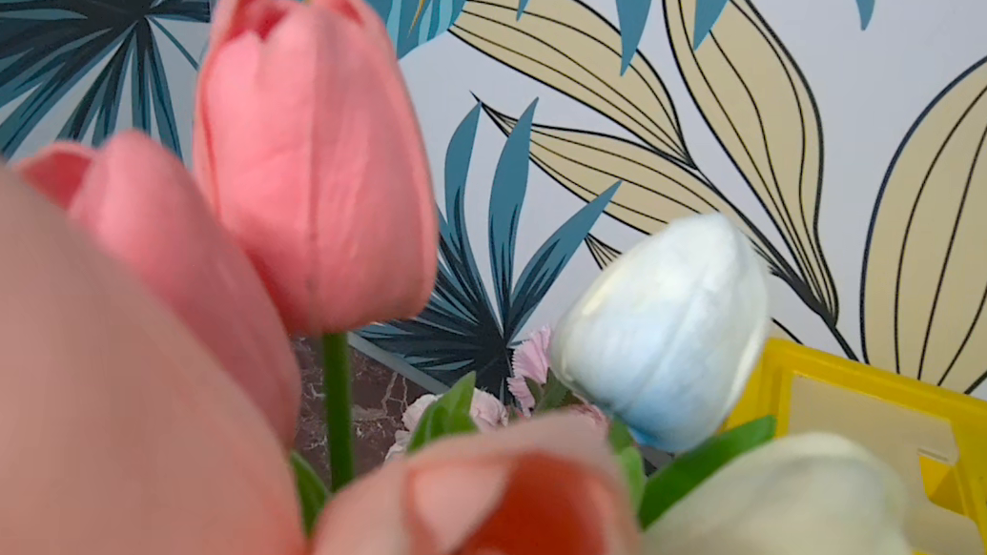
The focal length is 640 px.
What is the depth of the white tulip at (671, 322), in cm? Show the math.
Actual span ≈ 3.0 cm
Edge pixels: (605, 268), (745, 383)
Apparent span = √((745 - 605)² + (383 - 268)²) = 181 px
Depth = focal length × actual span / apparent span = 640 × 3.0 / 181 = 10.6 cm
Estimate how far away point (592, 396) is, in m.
0.12
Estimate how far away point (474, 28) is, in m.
0.47
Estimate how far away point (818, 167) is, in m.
0.37
